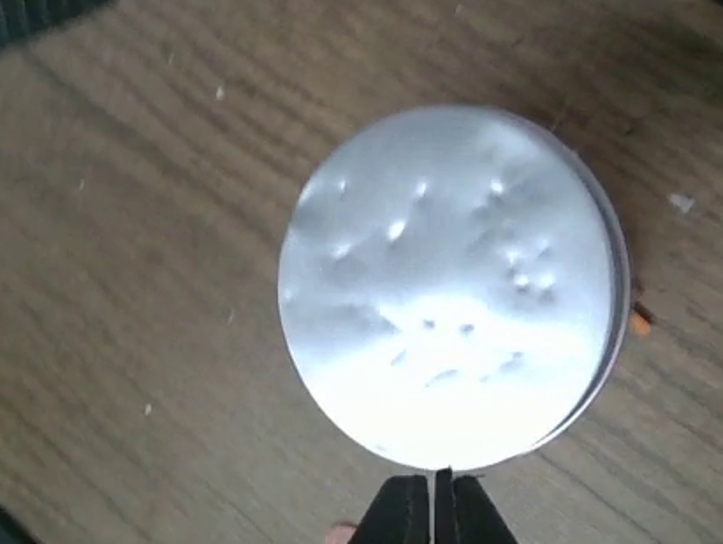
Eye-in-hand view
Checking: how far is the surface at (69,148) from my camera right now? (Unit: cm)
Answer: 28.4 cm
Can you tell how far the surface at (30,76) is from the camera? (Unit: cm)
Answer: 28.7 cm
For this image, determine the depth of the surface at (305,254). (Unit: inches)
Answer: 6.7 in
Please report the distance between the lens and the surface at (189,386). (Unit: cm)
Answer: 27.6 cm
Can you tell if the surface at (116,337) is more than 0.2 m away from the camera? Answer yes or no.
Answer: yes
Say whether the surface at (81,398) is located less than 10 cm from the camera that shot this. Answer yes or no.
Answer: no
